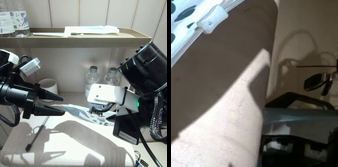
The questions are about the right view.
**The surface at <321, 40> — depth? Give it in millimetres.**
Around 1379 mm.

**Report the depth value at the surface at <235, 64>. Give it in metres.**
Approximately 0.328 m.

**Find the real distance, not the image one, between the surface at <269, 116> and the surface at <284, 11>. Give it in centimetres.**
About 61.2 cm.

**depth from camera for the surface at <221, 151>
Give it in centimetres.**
I'd say 29.0 cm.

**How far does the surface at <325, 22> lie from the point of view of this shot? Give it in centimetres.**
Depth: 141.9 cm.

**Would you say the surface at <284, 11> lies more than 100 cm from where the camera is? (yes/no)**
yes

